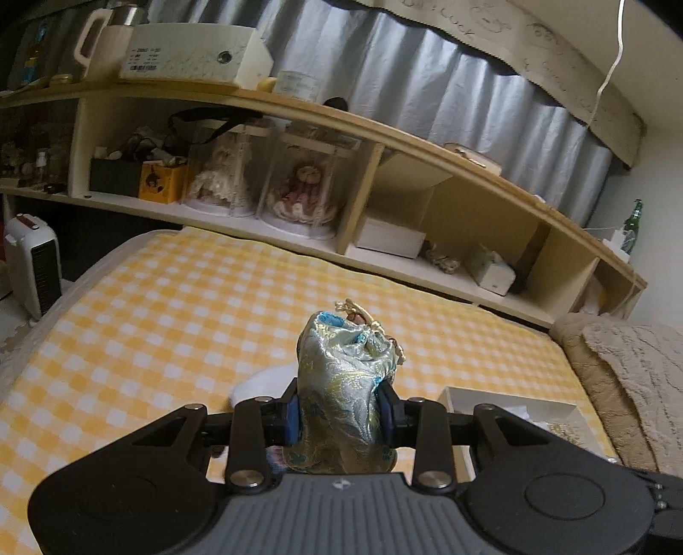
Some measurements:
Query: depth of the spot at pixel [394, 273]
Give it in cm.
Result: 70.2 centimeters or so.
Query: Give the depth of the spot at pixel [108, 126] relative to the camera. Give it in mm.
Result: Estimated at 545 millimeters.
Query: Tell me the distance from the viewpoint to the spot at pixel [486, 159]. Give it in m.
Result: The camera is 0.656 meters from the spot at pixel [486, 159].
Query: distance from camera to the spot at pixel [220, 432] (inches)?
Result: That's 3.5 inches.
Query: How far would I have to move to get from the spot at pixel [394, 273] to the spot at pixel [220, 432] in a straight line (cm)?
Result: Around 64.5 centimeters, point to point.
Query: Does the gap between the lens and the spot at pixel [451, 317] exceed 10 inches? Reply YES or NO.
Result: YES
